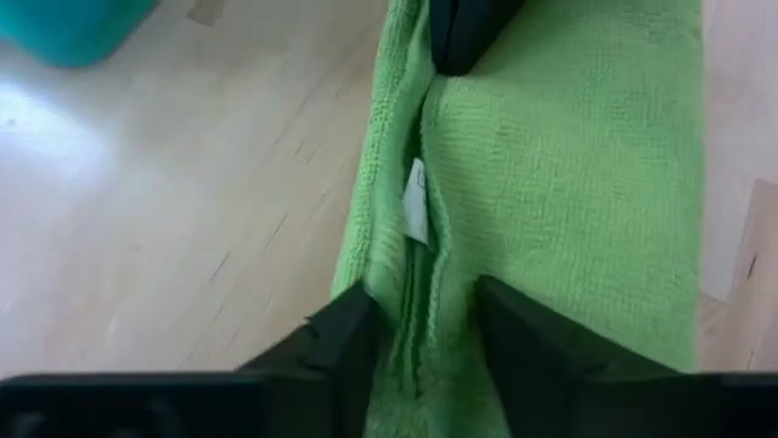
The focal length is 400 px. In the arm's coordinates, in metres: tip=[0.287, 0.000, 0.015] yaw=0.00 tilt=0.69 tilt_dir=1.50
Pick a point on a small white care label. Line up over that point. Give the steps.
Small white care label: pixel (415, 200)
Going straight down, the gripper lands at: (428, 291)
Error right in the image ≈ -0.005 m
Error up in the image ≈ 0.021 m
Image right, in the arm's axes = (cos(yaw), sin(yaw)) = (cos(0.00), sin(0.00)) = (1.000, 0.000)
Image up, in the arm's axes = (-sin(yaw), cos(yaw)) = (0.000, 1.000)
Move = error right × image right + error up × image up = -0.005 × (1.000, 0.000) + 0.021 × (0.000, 1.000) = (-0.005, 0.021) m
Target = tip + move = (0.287, 0.000) + (-0.005, 0.021) = (0.282, 0.021) m
Length of the move = √((-0.005)² + 0.021²) = 0.022 m
Lined up before moving (within 0.02 m)? 0.022 ≥ 0.02, so no
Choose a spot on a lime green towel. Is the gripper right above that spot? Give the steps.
Lime green towel: pixel (554, 139)
Going straight down, the gripper lands at: (428, 291)
Error right in the image ≈ 0.036 m
Error up in the image ≈ 0.042 m
Image right, in the arm's axes = (cos(yaw), sin(yaw)) = (cos(0.00), sin(0.00)) = (1.000, 0.000)
Image up, in the arm's axes = (-sin(yaw), cos(yaw)) = (0.000, 1.000)
Move = error right × image right + error up × image up = 0.036 × (1.000, 0.000) + 0.042 × (0.000, 1.000) = (0.036, 0.042) m
Target = tip + move = (0.287, 0.000) + (0.036, 0.042) = (0.323, 0.042) m
Length of the move = √(0.036² + 0.042²) = 0.055 m
Lined up (within 0.02 m)? 0.055 ≥ 0.02, so no
